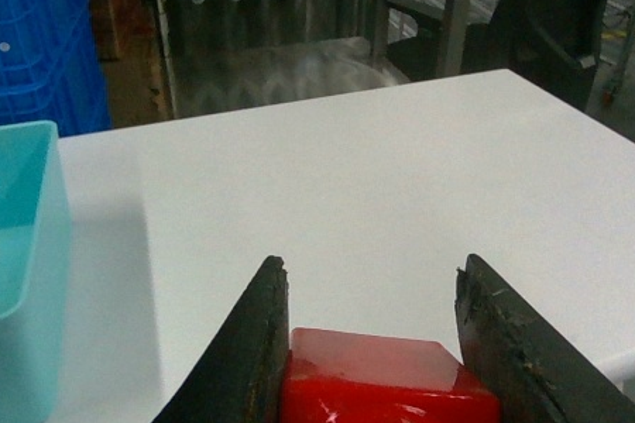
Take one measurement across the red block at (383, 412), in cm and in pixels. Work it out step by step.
Physical size ≈ 3.1 cm
Endpoints: (281, 409), (498, 416)
Apparent size = sqrt((498 - 281)^2 + (416 - 409)^2) = 217 px
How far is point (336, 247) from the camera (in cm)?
51.1
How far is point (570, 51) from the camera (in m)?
1.46
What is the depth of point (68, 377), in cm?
38.9
